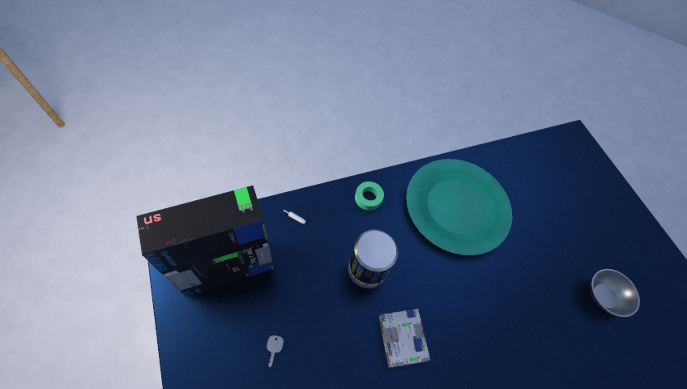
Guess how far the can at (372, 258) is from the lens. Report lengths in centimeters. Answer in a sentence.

I'd estimate 63.7 cm.

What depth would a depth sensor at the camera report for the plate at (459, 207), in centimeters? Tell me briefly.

Looks like 82.3 cm.

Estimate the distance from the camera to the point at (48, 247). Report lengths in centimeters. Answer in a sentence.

I'd say 140.1 cm.

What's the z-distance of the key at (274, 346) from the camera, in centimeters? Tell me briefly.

65.9 cm.

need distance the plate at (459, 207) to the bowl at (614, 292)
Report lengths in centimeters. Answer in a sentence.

The distance is about 33.7 cm.

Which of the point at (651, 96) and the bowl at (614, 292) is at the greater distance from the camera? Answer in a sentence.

The point at (651, 96) is the farther one.

